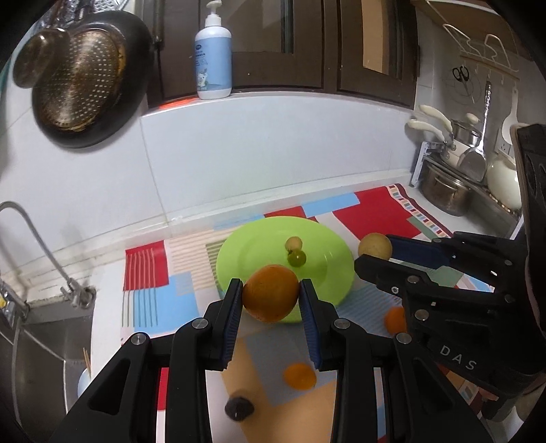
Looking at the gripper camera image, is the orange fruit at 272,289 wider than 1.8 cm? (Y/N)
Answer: Y
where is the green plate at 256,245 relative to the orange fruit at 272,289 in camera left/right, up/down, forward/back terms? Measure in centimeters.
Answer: left by 2.5, up by 0.7, forward by 26.0
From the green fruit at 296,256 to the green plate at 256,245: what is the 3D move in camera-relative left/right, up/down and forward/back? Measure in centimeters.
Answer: left by 6.6, up by 1.5, forward by 4.3
